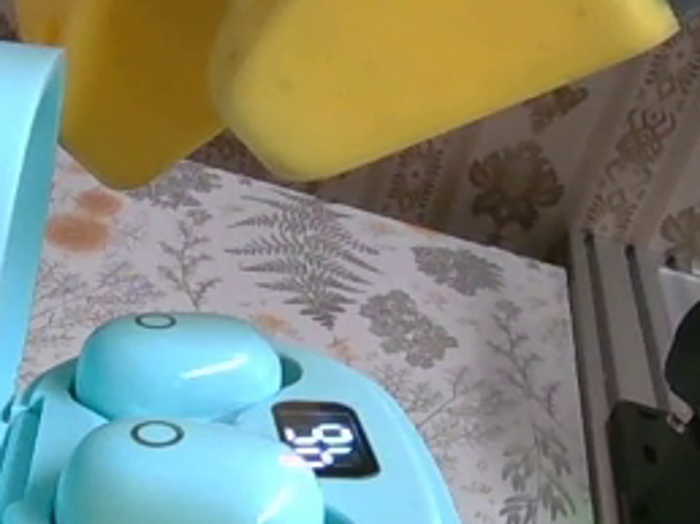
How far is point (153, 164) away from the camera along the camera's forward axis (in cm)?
13.0

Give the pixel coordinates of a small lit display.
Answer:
[326,446]

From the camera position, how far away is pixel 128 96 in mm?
126

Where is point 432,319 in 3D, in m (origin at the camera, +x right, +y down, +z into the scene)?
(0.047, 0.033, 0.644)

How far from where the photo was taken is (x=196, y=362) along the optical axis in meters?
0.102

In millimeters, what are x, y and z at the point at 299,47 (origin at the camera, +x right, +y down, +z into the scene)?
(-5, -19, 94)

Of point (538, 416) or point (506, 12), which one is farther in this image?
point (538, 416)

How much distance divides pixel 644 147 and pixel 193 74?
66.9cm

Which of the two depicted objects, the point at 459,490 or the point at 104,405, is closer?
the point at 104,405

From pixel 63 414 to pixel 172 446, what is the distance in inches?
0.81

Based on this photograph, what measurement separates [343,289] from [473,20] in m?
0.554

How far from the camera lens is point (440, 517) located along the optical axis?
8.7 cm

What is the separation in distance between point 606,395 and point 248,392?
0.546 m

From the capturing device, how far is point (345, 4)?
9.2 centimetres

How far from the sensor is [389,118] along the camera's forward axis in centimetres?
10.0

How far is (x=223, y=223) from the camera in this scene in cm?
67.4

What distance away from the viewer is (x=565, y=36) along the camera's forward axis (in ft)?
0.319

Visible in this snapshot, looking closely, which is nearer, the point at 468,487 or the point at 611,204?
the point at 468,487
